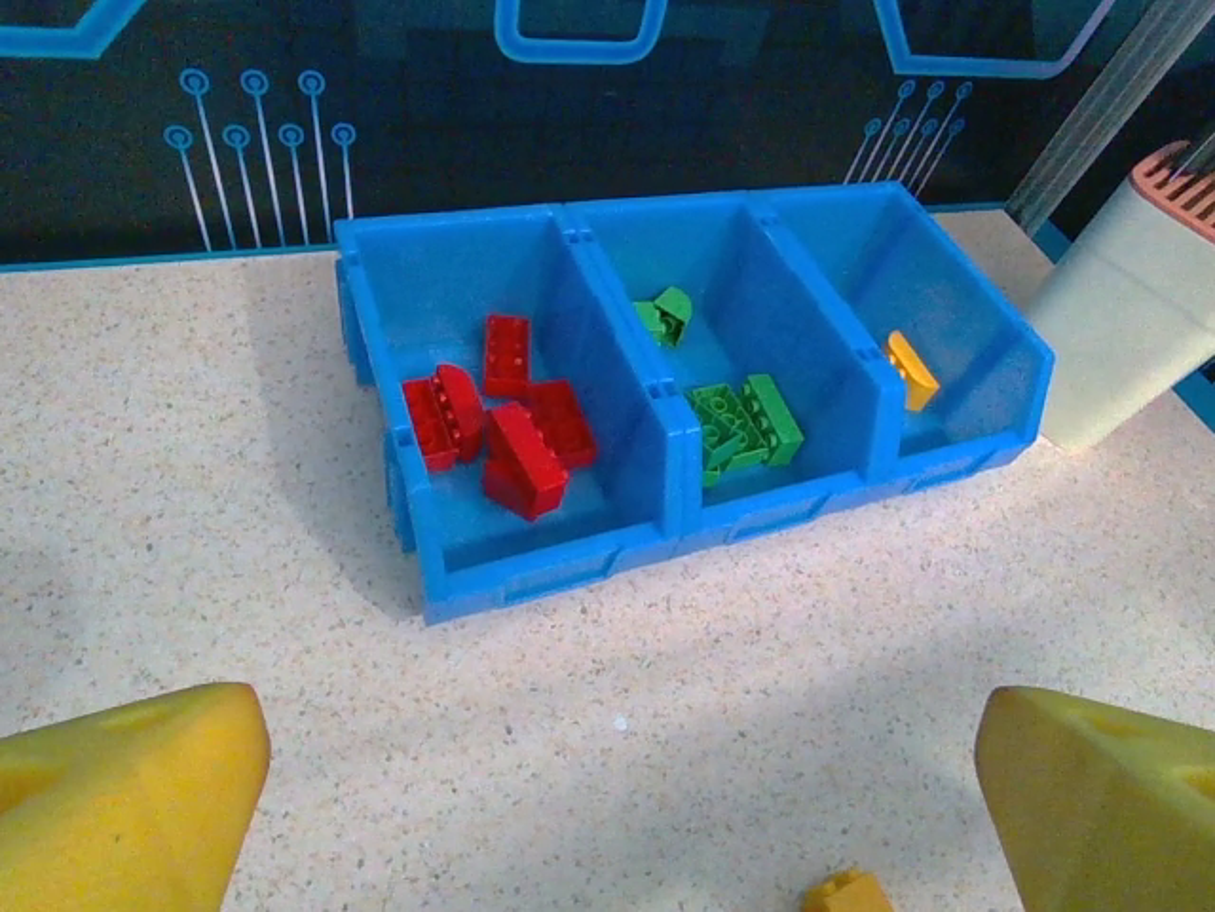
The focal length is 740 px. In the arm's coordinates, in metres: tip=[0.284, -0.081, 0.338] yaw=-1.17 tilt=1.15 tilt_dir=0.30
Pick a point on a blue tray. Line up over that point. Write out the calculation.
Blue tray: pixel (570, 559)
Spot straight below the gripper: below the image
Offset right in the image ≈ 0.032 m
Offset up in the image ≈ 0.180 m
Image right, in the arm's axes = (cos(yaw), sin(yaw)) = (cos(-1.17), sin(-1.17)) = (0.390, -0.921)
Image up, in the arm's axes = (-sin(yaw), cos(yaw)) = (0.921, 0.390)
Move = offset right × image right + offset up × image up = 0.032 × (0.390, -0.921) + 0.180 × (0.921, 0.390) = (0.178, 0.041) m
New position = tip + move = (0.284, -0.081) + (0.178, 0.041) = (0.462, -0.040) m
Distance to move = √(0.178² + 0.041²) = 0.183 m
Lined up to begin with (within 0.02 m)? 0.183 ≥ 0.02, so no
